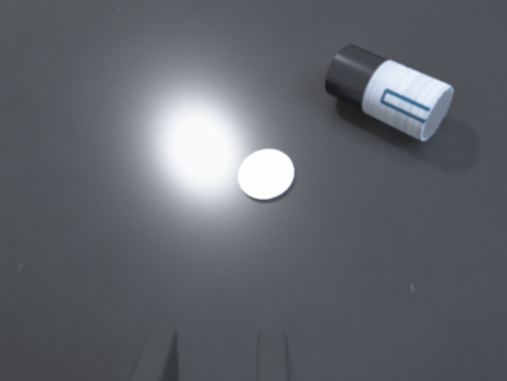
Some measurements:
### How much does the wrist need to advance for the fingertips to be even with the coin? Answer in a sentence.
Only counting the approach direction, the coin is forward of the fingertip plane by 0.116 m.

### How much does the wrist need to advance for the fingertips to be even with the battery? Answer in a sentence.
Only counting the approach direction, the battery is forward of the fingertip plane by 0.110 m.

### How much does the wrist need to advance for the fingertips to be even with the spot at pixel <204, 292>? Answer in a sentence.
Only counting the approach direction, the spot at pixel <204, 292> is forward of the fingertip plane by 0.085 m.

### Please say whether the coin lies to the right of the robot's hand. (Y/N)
Y.

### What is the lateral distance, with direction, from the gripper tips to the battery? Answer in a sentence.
With respect to the gripper tips, the lateral displacement of the battery is 0.063 m to the right.

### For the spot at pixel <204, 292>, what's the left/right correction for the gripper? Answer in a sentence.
The left/right displacement of the spot at pixel <204, 292> relative to the tool tip is 0.014 m to the left.

